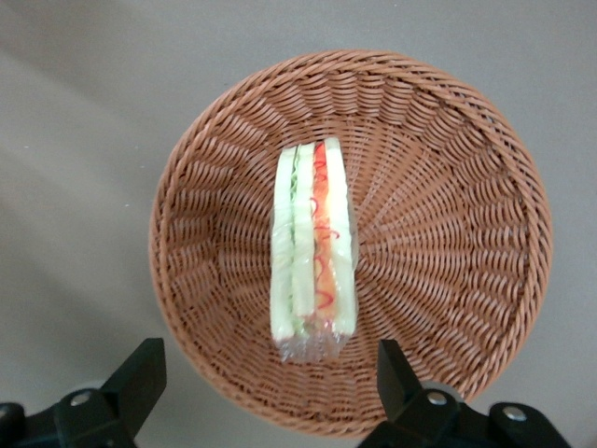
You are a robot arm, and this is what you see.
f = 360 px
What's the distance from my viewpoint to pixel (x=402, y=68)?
roughly 24.3 cm
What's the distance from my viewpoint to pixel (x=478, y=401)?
roughly 33.5 cm
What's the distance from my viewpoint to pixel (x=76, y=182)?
roughly 32.8 cm
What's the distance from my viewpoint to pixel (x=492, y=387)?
roughly 33.2 cm
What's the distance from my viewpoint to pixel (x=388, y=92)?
roughly 26.0 cm
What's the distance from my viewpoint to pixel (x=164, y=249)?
roughly 27.6 cm
